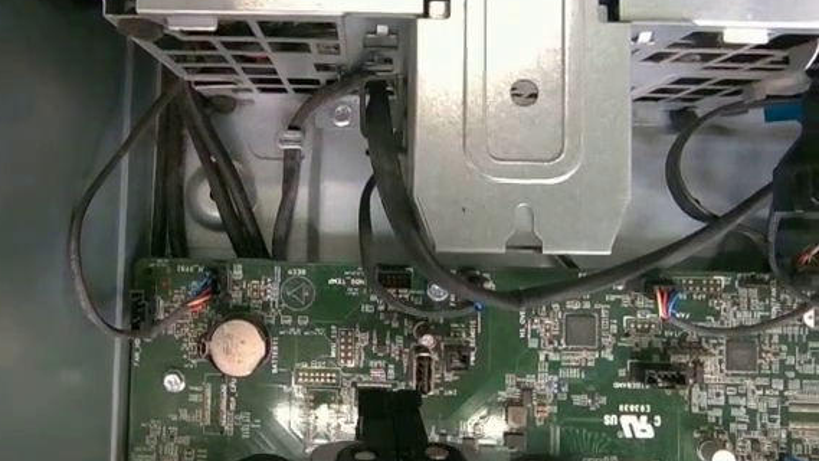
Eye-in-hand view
From the image, the width of the coin battery near column 236, row 347 is estimated at 2.0 centimetres.
